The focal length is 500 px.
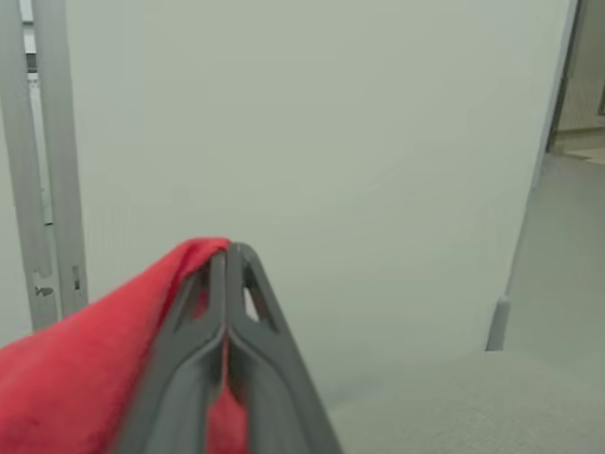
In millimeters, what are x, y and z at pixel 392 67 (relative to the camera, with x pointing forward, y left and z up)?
(829, -140, 257)

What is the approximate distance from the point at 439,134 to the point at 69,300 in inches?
27.27

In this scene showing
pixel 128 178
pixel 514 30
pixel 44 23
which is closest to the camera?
pixel 44 23

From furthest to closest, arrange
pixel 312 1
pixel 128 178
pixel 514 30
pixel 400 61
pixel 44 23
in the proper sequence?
pixel 514 30, pixel 400 61, pixel 312 1, pixel 128 178, pixel 44 23

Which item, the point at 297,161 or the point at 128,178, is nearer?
the point at 128,178

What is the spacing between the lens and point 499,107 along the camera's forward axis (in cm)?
102.1

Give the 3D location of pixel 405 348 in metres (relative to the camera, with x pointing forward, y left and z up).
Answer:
(1.094, -0.212, -0.255)

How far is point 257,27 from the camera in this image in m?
0.665

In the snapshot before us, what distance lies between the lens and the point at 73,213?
0.586m

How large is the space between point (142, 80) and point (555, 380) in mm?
684

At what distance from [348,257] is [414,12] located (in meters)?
0.412

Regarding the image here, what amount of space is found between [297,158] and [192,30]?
0.253m

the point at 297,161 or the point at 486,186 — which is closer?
the point at 297,161

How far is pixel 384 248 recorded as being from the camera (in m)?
0.957

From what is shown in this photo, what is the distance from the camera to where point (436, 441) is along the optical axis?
585 millimetres

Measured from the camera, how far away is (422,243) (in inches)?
40.07

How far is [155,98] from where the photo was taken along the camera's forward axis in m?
0.608

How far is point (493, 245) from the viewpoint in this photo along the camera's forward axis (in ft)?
3.794

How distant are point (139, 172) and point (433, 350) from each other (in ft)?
2.632

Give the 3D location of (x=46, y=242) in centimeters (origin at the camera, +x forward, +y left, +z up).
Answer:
(57.8, 32.1, -1.9)

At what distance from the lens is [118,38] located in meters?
0.558

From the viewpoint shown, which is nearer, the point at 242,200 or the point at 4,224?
the point at 4,224

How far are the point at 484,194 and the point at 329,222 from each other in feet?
1.296
